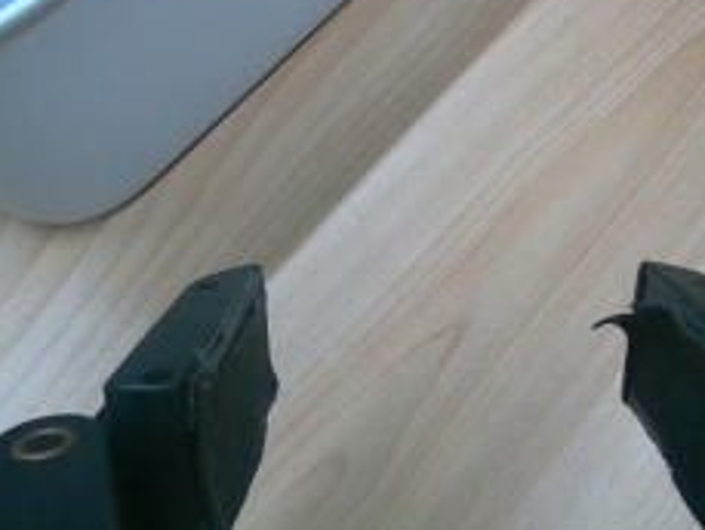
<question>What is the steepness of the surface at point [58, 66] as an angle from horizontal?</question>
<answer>about 84 deg</answer>
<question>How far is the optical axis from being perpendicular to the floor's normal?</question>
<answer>about 69 deg</answer>
